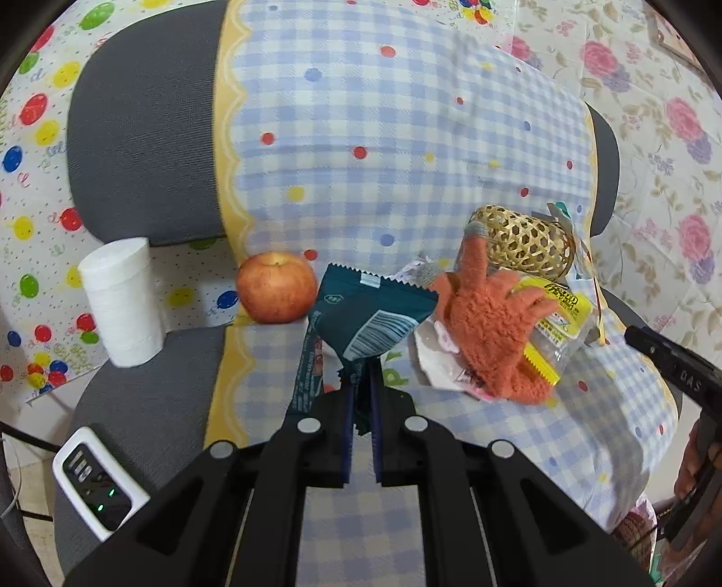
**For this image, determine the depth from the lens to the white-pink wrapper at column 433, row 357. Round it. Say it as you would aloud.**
Twenty-two centimetres.

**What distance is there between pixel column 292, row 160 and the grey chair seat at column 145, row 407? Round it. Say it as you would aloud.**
Twenty-five centimetres.

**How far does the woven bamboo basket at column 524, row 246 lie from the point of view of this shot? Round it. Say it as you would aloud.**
Twenty-seven centimetres.

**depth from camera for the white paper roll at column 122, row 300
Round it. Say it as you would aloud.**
Seventeen centimetres.

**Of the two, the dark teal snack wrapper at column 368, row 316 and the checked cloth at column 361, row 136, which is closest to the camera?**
The dark teal snack wrapper.

